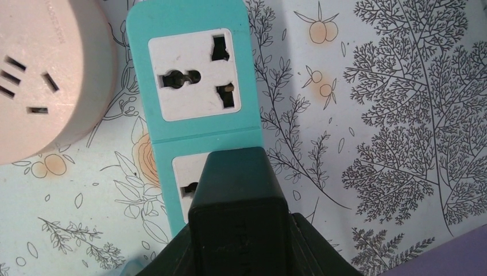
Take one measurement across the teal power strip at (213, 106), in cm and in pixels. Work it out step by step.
Actual span: about 4.7 cm
Opposite edges: (146, 121), (257, 98)
Span in the image = sqrt((257 - 146)^2 + (121 - 98)^2) = 113 px
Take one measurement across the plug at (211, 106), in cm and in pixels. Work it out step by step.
Actual span: about 4.7 cm
Opposite edges: (146, 121), (257, 97)
Span in the image = sqrt((257 - 146)^2 + (121 - 97)^2) = 114 px
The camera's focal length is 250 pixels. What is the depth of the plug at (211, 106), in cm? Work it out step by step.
Depth = focal length * actual span / span in the image = 250 * 4.7 / 114 = 10.3 cm
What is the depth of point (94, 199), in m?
0.144
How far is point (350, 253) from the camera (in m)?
0.157
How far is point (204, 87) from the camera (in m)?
0.101
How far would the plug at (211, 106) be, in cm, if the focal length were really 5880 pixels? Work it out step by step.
Depth = focal length * actual span / span in the image = 5880 * 4.7 / 114 = 242.4 cm
